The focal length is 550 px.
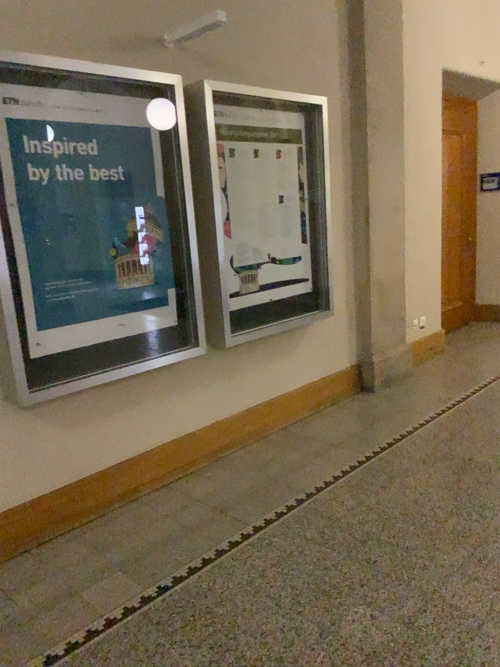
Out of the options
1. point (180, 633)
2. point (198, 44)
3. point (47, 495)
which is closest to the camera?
point (180, 633)

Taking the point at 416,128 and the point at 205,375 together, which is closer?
the point at 205,375

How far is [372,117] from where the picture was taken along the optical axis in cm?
424

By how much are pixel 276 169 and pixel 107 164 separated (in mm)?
1255

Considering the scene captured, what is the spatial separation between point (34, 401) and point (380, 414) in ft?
7.97

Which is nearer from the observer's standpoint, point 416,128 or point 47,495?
point 47,495

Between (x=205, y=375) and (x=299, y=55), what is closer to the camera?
(x=205, y=375)

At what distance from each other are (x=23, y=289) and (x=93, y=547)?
48.4 inches

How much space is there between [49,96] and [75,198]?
1.48 feet

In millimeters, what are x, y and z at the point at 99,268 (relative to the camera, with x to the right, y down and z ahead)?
(-743, -286, 2730)

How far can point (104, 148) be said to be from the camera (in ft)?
8.82

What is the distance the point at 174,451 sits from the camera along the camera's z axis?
3.23 meters

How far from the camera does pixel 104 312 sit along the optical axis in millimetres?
2775

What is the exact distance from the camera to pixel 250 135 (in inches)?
133

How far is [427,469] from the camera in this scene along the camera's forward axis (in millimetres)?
3078

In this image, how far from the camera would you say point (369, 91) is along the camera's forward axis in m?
4.21

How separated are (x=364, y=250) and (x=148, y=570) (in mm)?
2889

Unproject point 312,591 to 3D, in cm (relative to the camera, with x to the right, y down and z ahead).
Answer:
(25, 104, 217)

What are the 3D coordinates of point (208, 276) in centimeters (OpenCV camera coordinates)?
(-23, -29, 318)

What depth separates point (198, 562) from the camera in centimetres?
239

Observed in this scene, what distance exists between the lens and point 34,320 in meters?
2.47

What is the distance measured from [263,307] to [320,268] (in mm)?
637

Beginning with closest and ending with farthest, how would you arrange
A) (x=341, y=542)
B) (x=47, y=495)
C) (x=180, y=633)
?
(x=180, y=633) < (x=341, y=542) < (x=47, y=495)
